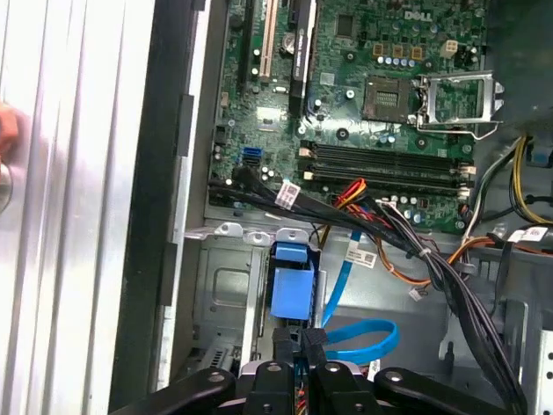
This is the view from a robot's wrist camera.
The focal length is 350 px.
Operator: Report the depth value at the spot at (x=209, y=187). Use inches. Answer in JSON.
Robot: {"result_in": 12.6}
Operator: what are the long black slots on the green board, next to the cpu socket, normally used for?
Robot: holding memory sticks
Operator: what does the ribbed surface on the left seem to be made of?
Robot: it looks like bare silvery metal, probably aluminium.
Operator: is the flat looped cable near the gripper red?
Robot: no, it's blue
